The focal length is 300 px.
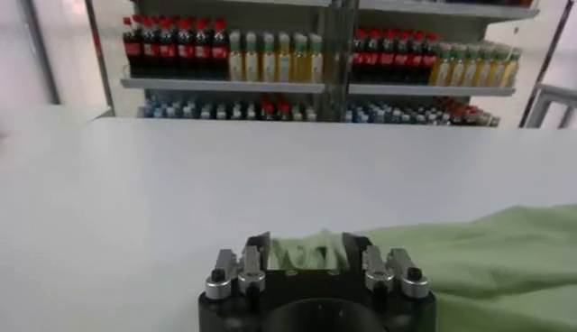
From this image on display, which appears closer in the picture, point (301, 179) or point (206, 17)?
point (301, 179)

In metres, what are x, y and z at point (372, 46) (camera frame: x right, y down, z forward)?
(0.381, -0.558, 1.360)

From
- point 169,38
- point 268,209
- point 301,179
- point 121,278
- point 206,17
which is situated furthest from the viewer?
point 206,17

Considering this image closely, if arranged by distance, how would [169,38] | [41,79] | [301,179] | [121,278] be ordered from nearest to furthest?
[121,278] → [301,179] → [169,38] → [41,79]

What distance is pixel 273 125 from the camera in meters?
0.579

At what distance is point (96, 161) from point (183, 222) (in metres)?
0.203

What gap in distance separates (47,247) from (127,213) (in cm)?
7.1

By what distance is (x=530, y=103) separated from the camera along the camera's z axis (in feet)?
4.740

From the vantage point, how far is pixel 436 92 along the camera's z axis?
144.5cm

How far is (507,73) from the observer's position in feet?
4.879

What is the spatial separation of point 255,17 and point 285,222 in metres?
1.455

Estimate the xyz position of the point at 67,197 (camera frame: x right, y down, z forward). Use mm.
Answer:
(-254, 34, 334)

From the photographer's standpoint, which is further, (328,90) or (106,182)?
(328,90)

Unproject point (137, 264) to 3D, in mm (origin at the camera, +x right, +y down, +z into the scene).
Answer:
(-131, 83, 252)

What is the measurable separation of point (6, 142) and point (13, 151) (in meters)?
0.046

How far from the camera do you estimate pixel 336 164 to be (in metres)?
0.449

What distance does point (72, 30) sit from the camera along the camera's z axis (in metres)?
1.745

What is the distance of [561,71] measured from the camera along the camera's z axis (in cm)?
221.8

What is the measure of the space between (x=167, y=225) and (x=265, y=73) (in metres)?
1.139

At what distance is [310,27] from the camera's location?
5.105 ft

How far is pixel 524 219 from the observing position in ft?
1.144

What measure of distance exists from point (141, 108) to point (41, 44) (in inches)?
38.55
